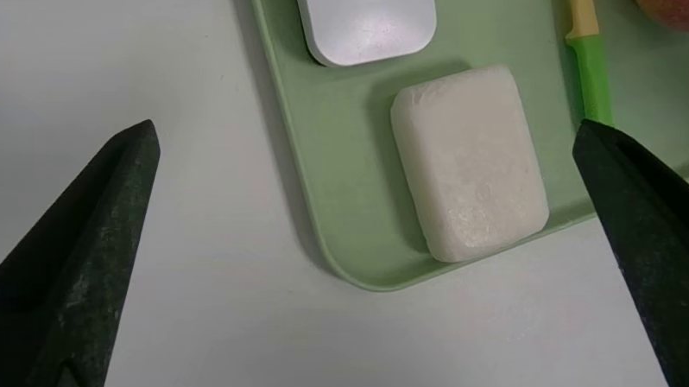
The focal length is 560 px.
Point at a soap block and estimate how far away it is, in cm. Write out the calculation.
Pixel: (458, 116)
Opposite edges: (446, 77), (495, 251)
Size in pixels = √((495 - 446)² + (251 - 77)²) = 181 px
Real size ≈ 8.5 cm
Distance from the camera = focal length × real size / size in pixels = 560 × 8.5 / 181 = 26.3 cm
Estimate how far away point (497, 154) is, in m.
0.262
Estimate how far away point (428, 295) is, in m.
0.285
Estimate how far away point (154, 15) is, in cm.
25.3
